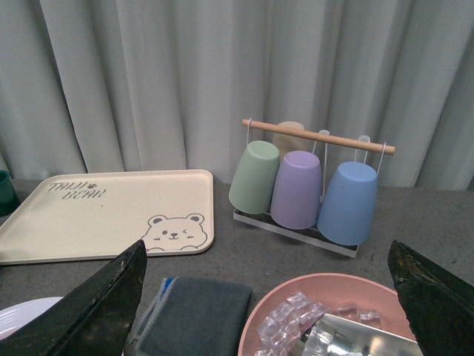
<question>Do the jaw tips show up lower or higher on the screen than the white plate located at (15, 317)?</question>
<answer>higher</answer>
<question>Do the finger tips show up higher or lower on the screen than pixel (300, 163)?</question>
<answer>lower</answer>
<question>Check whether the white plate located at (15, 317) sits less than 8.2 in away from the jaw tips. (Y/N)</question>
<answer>N</answer>
